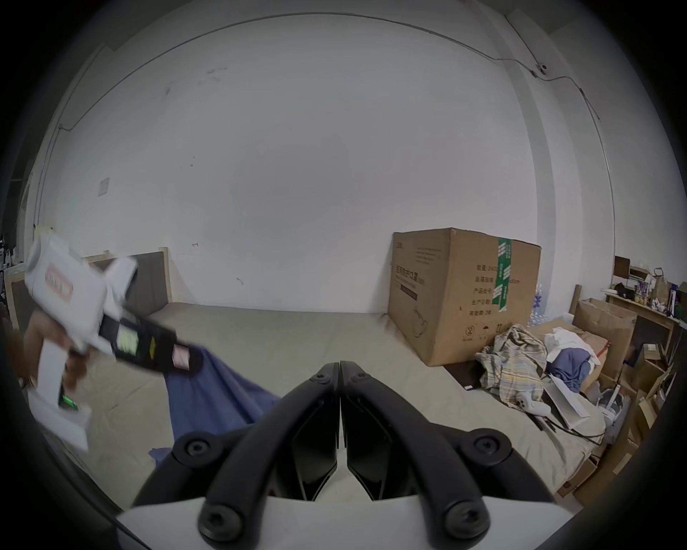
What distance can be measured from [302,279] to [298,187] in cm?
54.0

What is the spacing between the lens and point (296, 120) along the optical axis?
100.3 cm

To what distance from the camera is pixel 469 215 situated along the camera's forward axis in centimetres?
116.0

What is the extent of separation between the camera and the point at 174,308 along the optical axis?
1002 mm

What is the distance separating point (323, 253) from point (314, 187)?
1.268ft

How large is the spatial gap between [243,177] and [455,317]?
1307mm

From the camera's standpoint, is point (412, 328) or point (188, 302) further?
point (188, 302)

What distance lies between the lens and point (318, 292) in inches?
47.22

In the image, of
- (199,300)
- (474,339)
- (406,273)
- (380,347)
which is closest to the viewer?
(474,339)

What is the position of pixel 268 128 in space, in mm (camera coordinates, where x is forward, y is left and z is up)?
(1001, 469, 918)

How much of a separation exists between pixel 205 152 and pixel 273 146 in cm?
50.0

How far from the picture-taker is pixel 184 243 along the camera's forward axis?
1.083m

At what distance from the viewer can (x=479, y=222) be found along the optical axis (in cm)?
117.2

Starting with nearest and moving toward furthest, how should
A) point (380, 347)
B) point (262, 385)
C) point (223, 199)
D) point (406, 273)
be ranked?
point (262, 385)
point (380, 347)
point (406, 273)
point (223, 199)

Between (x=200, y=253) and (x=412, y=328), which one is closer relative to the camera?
(x=412, y=328)

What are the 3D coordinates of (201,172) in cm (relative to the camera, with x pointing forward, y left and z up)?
(101.3, 93.2, 67.6)

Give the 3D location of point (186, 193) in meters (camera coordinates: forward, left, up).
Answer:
(1.026, 1.055, 0.546)

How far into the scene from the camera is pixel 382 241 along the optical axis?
1170mm

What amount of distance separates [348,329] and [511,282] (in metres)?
0.767

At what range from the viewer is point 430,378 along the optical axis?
23.16 inches

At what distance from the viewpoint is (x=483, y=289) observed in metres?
0.619

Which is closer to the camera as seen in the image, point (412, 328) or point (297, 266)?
point (412, 328)

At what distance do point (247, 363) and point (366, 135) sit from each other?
132.2 centimetres
